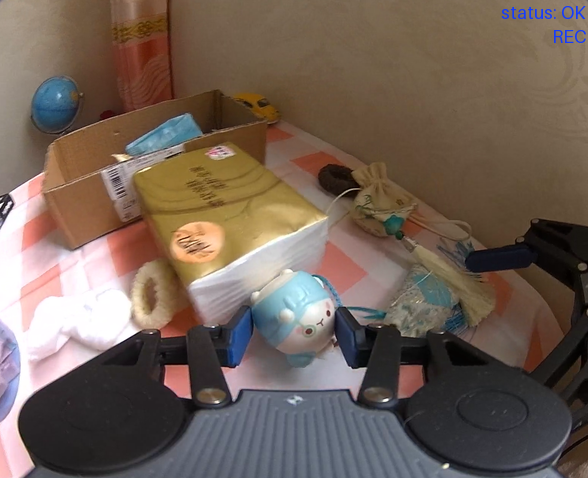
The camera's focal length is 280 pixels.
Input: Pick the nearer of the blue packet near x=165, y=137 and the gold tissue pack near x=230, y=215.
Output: the gold tissue pack
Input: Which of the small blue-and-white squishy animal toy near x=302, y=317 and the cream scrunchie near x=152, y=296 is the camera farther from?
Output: the cream scrunchie
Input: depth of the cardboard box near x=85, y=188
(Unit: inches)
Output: 7.3 in
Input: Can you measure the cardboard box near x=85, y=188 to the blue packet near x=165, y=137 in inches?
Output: 4.2 in
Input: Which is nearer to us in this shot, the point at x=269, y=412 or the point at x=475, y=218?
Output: the point at x=269, y=412
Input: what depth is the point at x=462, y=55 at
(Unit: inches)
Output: 7.7 in
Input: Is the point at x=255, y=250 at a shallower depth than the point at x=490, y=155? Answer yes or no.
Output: yes
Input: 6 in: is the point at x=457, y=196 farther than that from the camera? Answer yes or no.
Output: yes
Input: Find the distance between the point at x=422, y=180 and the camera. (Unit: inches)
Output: 11.8 in
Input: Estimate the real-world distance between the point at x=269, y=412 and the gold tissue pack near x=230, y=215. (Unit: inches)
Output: 5.1 in
